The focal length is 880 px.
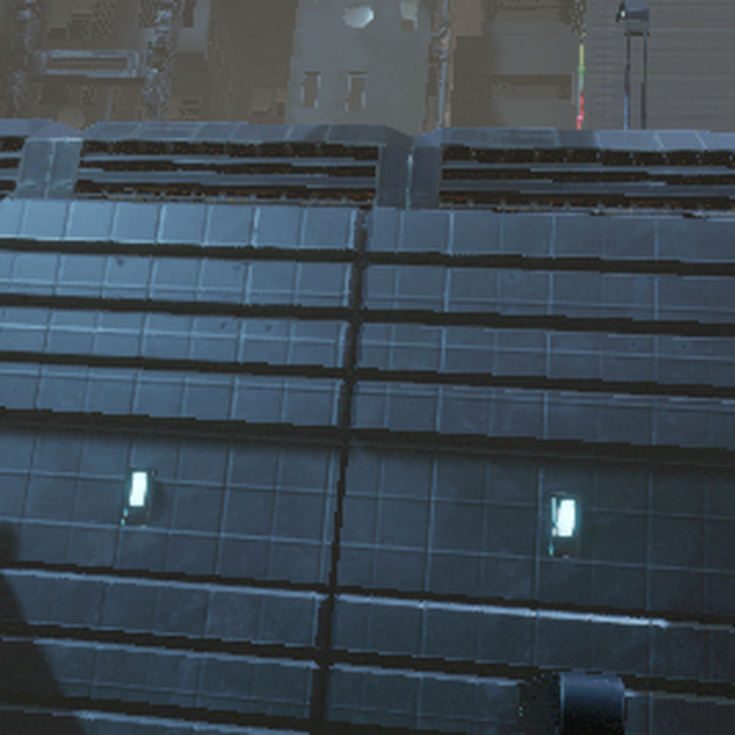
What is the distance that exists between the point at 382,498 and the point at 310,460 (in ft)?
3.96

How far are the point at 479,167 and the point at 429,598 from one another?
22.7ft

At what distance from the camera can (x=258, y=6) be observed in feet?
110

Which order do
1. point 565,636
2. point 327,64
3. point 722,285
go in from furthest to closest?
1. point 327,64
2. point 722,285
3. point 565,636

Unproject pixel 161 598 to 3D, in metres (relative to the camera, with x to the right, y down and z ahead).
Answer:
(-2.92, 3.30, 12.00)

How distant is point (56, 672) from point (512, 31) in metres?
27.7

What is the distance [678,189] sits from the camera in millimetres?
14470

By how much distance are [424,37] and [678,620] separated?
23737mm

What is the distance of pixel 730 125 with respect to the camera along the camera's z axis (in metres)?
27.4

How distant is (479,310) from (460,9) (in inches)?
1889

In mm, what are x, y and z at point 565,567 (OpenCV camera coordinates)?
(2724, 2844, 12111)

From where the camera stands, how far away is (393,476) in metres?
12.7

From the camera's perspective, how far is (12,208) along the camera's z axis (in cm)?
1450

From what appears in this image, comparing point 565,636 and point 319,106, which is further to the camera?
point 319,106

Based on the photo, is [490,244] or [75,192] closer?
[490,244]

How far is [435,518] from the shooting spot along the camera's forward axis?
12460 mm

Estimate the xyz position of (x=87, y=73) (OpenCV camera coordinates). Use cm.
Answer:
(-879, -885, 2887)

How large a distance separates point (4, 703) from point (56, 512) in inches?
111

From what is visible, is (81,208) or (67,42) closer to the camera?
(81,208)

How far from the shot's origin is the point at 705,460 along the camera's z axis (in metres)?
12.6

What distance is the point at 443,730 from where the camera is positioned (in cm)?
1115

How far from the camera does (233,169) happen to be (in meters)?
15.4

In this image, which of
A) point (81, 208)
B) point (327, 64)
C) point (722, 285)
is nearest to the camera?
point (722, 285)
